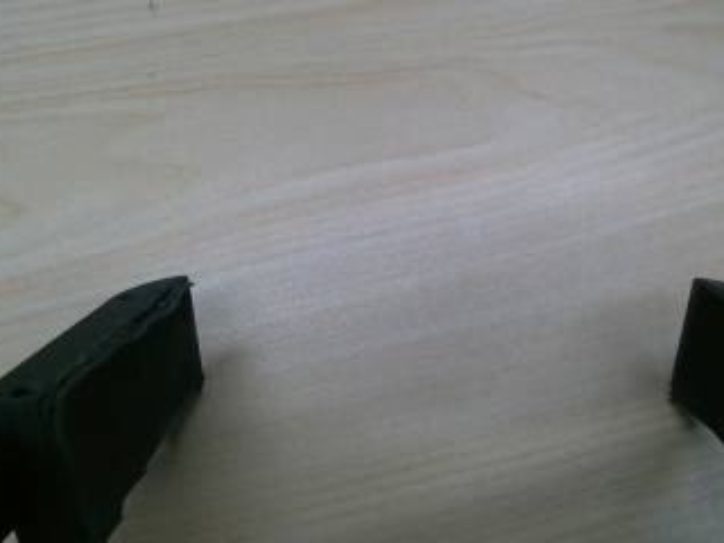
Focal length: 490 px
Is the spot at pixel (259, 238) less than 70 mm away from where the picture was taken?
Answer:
No
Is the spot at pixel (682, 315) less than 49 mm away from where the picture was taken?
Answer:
No
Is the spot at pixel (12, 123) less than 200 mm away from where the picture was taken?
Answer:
Yes
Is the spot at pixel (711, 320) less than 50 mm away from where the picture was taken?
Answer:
No
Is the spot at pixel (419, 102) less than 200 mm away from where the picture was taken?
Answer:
Yes
